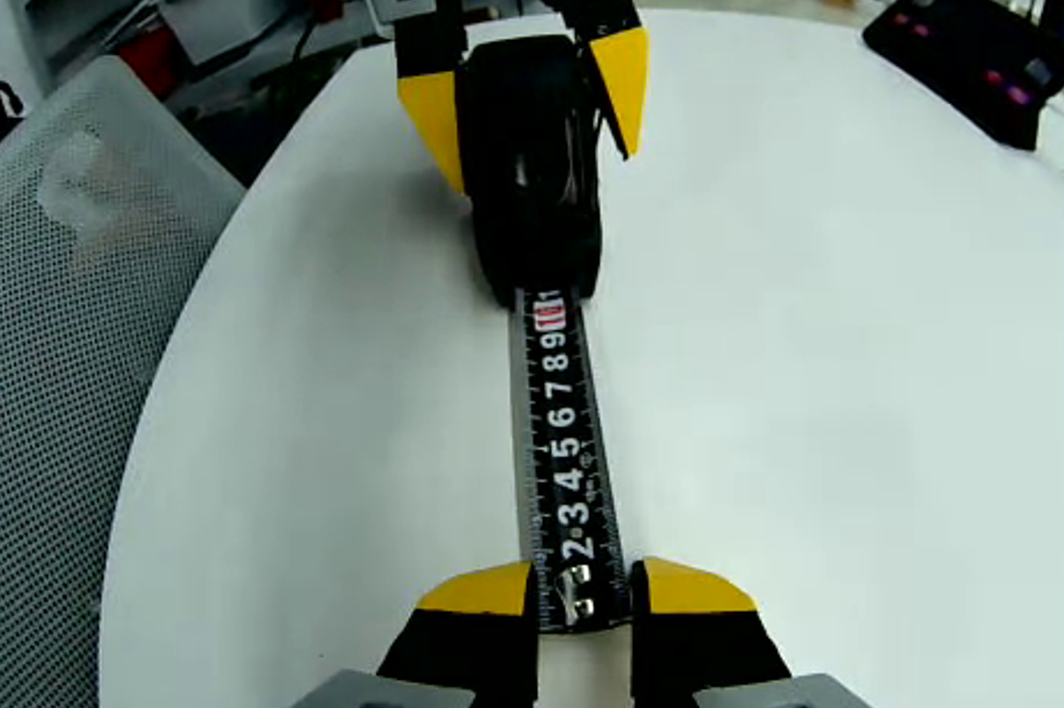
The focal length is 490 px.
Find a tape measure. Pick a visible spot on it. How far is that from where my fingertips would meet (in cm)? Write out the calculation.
Where the fingertips would meet: at (600, 545), depth ≈ 12.5 cm
Tape measure: at (568, 517), depth ≈ 12.2 cm
Forward = object depth - fingertip depth = 12.2 - 12.5 = -0.3 cm
Right of the fingertips ≈ -0.8 cm
Down from the fingertips ≈ -1.0 cm
Straight-line distance = sqrt(forward^2 + right^2 + down^2) = sqrt((-0.3)^2 + (-0.8)^2 + (-1.0)^2) = 1.3 cm
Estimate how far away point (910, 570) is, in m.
0.113
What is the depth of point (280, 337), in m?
0.181
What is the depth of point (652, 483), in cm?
13.9
